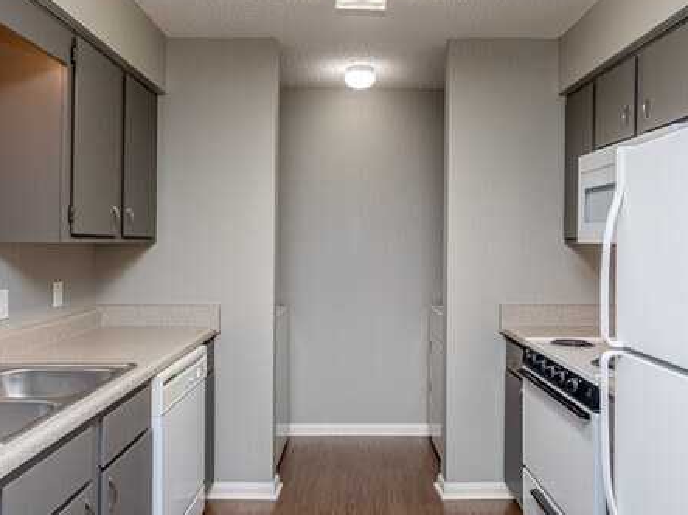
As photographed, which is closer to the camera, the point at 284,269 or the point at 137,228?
the point at 137,228

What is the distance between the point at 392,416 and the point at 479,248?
1.67m

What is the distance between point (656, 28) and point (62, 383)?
8.23ft

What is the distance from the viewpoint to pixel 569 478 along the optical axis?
2.14 metres

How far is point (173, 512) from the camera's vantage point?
7.99 feet

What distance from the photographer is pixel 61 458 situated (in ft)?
5.09

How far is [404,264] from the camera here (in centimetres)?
422

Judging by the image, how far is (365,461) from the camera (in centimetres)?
371

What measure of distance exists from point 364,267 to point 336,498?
1.63 m

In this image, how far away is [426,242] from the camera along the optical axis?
421cm

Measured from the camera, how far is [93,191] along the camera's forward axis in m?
2.41

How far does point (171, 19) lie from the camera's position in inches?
115

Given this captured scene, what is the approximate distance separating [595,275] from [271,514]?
212 centimetres

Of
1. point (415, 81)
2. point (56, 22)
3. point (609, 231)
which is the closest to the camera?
point (609, 231)

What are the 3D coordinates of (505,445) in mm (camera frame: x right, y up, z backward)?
(867, -1009, -3111)

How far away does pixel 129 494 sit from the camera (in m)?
2.02

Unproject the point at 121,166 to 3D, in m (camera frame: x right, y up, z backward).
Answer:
(-1.00, 0.41, -2.69)

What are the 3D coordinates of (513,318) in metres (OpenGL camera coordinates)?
(0.92, -0.33, -3.13)

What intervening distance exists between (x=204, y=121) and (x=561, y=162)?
1.95 m

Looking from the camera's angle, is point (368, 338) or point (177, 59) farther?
point (368, 338)

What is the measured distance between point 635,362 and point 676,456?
26 centimetres

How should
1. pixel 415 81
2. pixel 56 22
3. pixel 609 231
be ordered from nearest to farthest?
pixel 609 231 < pixel 56 22 < pixel 415 81

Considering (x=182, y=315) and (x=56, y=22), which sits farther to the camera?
(x=182, y=315)
